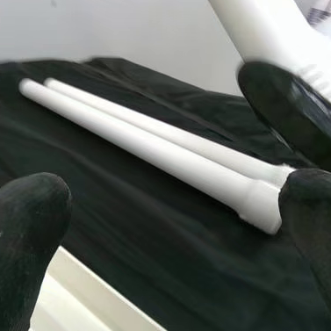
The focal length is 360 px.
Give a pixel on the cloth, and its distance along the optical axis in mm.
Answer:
(115,189), 359 mm

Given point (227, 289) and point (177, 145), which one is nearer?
point (227, 289)

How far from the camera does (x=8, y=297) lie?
61mm

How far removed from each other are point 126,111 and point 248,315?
0.268 metres

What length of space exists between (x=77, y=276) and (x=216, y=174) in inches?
7.15

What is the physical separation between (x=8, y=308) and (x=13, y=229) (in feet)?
0.047

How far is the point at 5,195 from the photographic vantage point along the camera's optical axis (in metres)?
0.077

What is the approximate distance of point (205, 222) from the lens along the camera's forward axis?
345 millimetres

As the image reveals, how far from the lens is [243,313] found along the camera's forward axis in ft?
0.877

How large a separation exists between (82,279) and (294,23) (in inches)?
7.97

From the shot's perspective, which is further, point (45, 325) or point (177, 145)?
point (177, 145)

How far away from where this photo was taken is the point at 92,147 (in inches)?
16.28

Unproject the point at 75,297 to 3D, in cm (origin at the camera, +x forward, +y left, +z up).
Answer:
(24.2, 6.2, -9.1)

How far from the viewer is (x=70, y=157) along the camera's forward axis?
387 millimetres

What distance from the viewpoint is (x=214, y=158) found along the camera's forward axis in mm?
388

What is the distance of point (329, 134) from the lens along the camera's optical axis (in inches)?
6.36

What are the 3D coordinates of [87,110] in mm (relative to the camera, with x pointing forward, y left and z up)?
(429, 95, 68)
